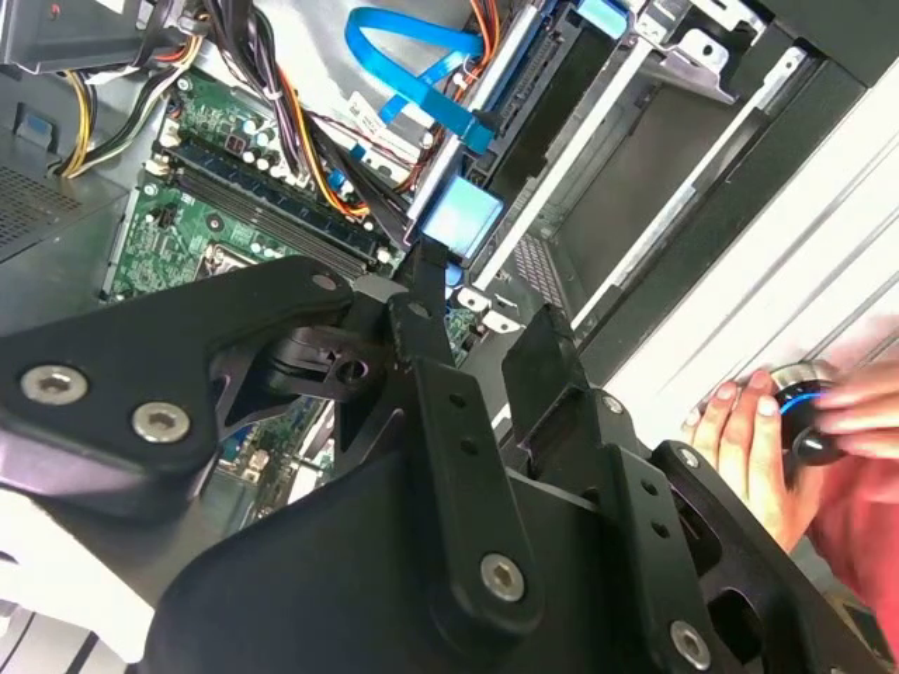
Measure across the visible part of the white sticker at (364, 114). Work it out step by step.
True size ≈ 2.4 cm
Edges: (351, 97), (378, 133)
Apparent size = √((378 − 351)² + (133 − 97)²) = 45 px
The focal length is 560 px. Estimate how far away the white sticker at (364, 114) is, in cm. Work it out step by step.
Depth = focal length × true size ÷ apparent size = 560 × 2.4 ÷ 45 = 29.9 cm
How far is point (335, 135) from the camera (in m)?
0.30
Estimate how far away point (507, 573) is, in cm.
6.7
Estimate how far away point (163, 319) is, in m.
0.08
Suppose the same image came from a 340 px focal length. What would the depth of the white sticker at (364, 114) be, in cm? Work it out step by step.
Depth = focal length × true size ÷ apparent size = 340 × 2.4 ÷ 45 = 18.1 cm
